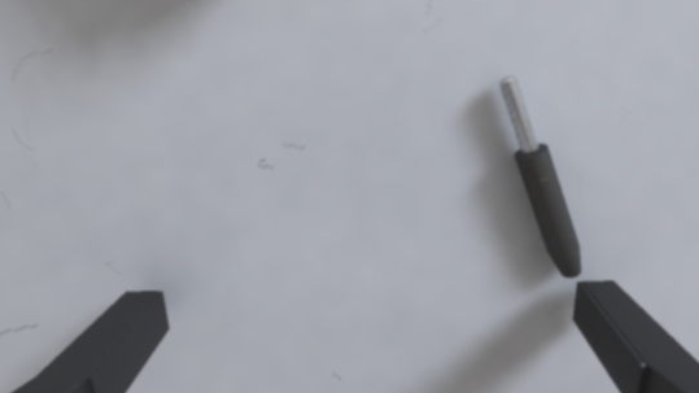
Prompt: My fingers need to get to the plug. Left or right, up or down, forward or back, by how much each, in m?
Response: right 0.039 m; up 0.033 m; back 0.003 m

